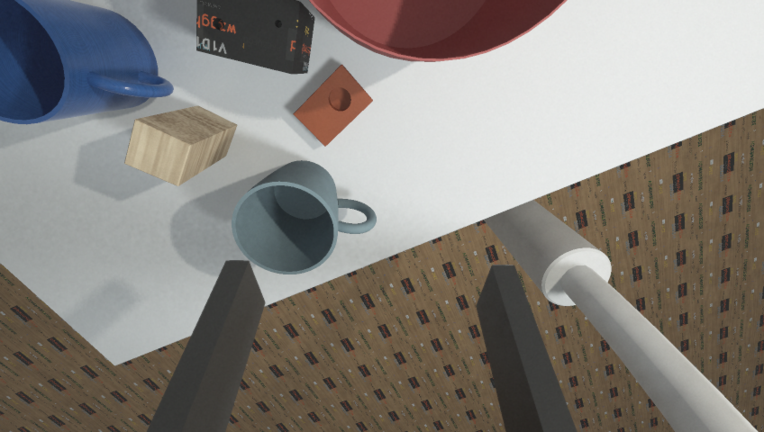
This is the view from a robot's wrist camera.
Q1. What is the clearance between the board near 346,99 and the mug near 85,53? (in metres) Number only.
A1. 0.101

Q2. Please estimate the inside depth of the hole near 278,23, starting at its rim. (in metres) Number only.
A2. 0.009

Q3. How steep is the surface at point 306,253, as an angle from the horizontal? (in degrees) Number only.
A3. 86

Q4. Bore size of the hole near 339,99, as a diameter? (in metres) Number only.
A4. 0.022

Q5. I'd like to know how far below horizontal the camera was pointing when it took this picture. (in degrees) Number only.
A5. 66

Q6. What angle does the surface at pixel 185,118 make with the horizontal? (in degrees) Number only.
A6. 90

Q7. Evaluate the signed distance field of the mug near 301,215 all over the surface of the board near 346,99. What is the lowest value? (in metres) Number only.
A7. 0.023

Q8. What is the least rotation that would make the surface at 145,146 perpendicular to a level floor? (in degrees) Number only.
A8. 90

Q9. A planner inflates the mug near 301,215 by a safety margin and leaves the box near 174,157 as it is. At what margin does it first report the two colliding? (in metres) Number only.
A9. 0.045

